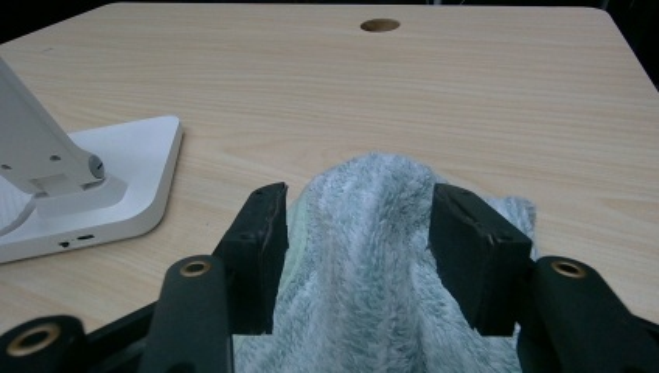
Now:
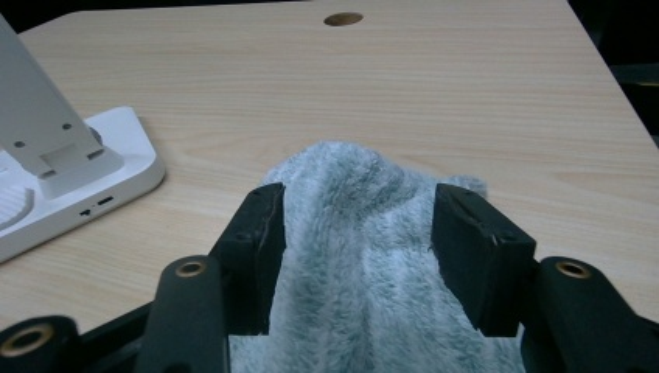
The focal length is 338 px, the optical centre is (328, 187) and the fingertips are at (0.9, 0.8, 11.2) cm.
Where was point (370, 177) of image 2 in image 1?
[422, 193]
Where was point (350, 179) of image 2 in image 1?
[403, 193]
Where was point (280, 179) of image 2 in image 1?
[329, 187]
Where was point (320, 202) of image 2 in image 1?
[377, 216]
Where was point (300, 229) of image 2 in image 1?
[358, 241]
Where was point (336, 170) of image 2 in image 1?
[391, 183]
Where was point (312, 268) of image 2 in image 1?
[371, 282]
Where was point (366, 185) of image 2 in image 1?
[417, 200]
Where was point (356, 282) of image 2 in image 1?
[408, 298]
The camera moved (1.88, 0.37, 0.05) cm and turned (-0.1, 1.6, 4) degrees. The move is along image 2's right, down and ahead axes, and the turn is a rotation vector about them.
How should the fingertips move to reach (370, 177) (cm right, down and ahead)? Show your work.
Same point in image 1: (422, 193)
Lens distortion: small
With the camera's turn undone = (422, 193) rotated by (0.1, -1.6, -4) degrees = (412, 186)
Parallax in x = 412 − 370 = 42 px
Pixels from centre = 412 − 328 = 84 px
Depth = (focal length × move right − pixels from centre × move ahead) ÷ parallax = (338 × 1.88 − 84 × 0.05) ÷ 42 = (635.44 − 4.2) ÷ 42 = 631.24 ÷ 42 = 15.0 cm
Right of the camera = (x − centre x) × depth ÷ focal length = (370 − 328) × 15.0 ÷ 338 = 1.9 cm
Down from the camera = (y − centre y) × depth ÷ focal length = (177 − 187) × 15.0 ÷ 338 = -0.4 cm
From the fingertips = (right, down, depth) − fingertips = (1.9, -0.4, 15.0) − (0.9, 0.8, 11.2) = (1.0, -1.2, 3.8) cm
If I closed now, would that point be between the fingertips? no
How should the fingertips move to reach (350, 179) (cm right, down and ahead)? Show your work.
Same point in image 1: (403, 193)
Lens distortion: small
With the camera's turn undone = (403, 193) rotated by (0.1, -1.6, -4) degrees = (393, 187)
Parallax in x = 393 − 350 = 43 px
Pixels from centre = 393 − 328 = 65 px
Depth = (focal length × move right − pixels from centre × move ahead) ÷ parallax = (338 × 1.88 − 65 × 0.05) ÷ 43 = (635.44 − 3.25) ÷ 43 = 632.19 ÷ 43 = 14.7 cm
Right of the camera = (x − centre x) × depth ÷ focal length = (350 − 328) × 14.7 ÷ 338 = 1.0 cm
Down from the camera = (y − centre y) × depth ÷ focal length = (179 − 187) × 14.7 ÷ 338 = -0.3 cm
From the fingertips = (right, down, depth) − fingertips = (1.0, -0.3, 14.7) − (0.9, 0.8, 11.2) = (0.1, -1.1, 3.5) cm
If I closed now, would that point be between the fingertips? no
